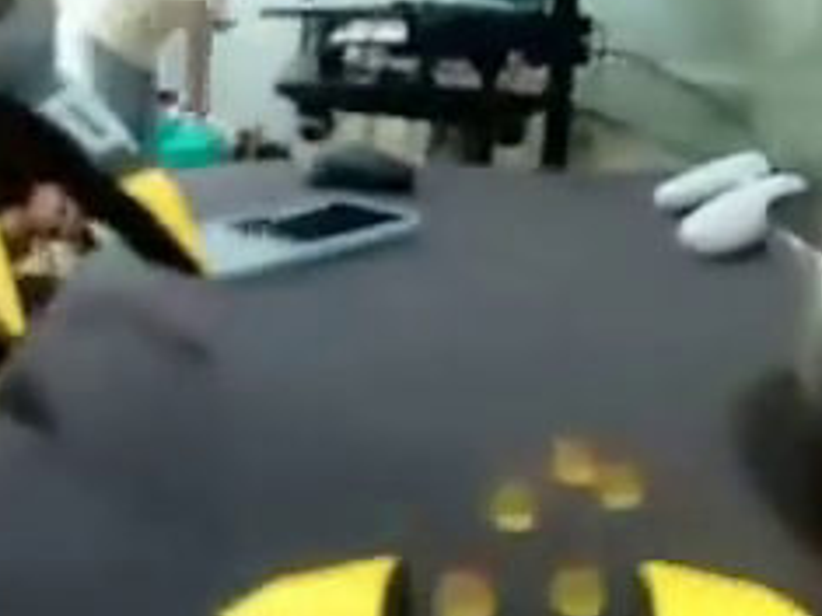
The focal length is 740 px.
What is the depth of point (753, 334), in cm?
36.8
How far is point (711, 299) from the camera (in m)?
0.417
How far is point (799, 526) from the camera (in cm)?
20.8
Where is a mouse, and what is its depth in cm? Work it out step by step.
Pixel: (358, 169)
Edge pixels: (313, 163), (414, 175)
Size in the image = √((414 − 313)² + (175 − 163)²) = 102 px
Actual size ≈ 8.9 cm
Depth = focal length × actual size ÷ size in the image = 740 × 8.9 ÷ 102 = 64.6 cm
